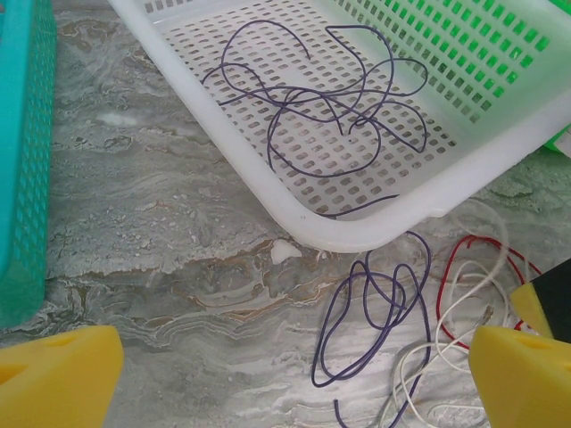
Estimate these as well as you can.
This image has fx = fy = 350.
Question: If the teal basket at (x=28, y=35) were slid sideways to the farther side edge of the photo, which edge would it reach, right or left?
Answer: right

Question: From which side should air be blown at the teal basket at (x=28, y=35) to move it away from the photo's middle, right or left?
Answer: right

